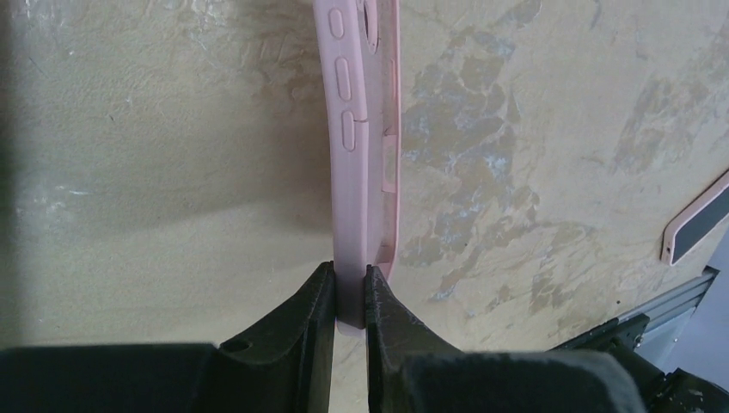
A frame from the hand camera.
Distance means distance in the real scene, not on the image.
Give an estimate of the distance between the spot at (634, 380) and the spot at (124, 298).

It's about 20.5 in.

Please report the distance between the lens and the spot at (407, 181).

It's roughly 8.3 in from the lens.

If you measured from the camera, would the spot at (457, 276) or the spot at (67, 255) be closer?

The spot at (67, 255) is nearer.

Is it the case that the spot at (634, 380) lies farther from the camera than the spot at (123, 177)? Yes or no?

yes

